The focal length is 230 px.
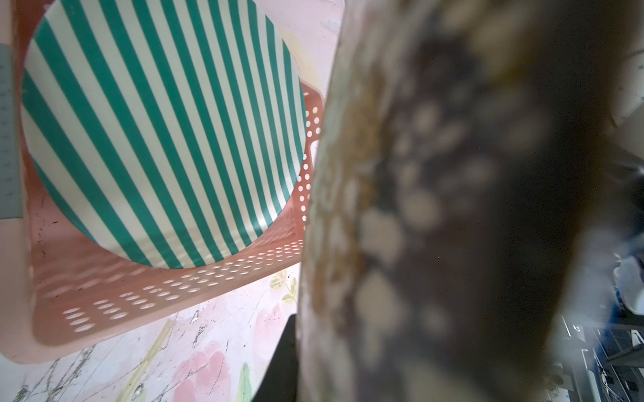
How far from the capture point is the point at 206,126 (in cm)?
21.6

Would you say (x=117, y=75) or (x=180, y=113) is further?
(x=180, y=113)

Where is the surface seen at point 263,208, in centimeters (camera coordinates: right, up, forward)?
(-7.8, -0.9, 30.4)

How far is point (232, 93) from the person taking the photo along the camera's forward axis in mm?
228

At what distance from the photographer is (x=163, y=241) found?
0.21 metres

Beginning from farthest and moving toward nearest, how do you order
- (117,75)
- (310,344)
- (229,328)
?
(229,328), (117,75), (310,344)

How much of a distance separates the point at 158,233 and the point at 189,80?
12.9 cm

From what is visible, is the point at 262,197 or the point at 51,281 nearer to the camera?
the point at 51,281

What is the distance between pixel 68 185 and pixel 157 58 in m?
0.10

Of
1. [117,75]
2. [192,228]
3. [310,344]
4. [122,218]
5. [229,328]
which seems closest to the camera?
[310,344]

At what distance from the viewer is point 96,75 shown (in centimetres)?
14.9

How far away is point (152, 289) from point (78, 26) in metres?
0.17

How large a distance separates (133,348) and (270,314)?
15.1cm

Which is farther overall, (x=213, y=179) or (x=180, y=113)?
(x=213, y=179)

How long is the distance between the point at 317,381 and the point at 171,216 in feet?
0.68

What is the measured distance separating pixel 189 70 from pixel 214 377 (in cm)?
28.5

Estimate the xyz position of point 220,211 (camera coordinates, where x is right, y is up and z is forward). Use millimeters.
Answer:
(-112, -11, 252)

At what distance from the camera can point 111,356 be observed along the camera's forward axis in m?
0.18

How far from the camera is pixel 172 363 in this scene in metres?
0.22

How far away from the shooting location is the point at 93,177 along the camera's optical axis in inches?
6.31

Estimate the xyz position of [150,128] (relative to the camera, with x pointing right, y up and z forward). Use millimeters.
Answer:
(-137, 54, 181)

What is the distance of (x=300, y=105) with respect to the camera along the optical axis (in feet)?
1.00

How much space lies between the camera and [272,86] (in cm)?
26.5
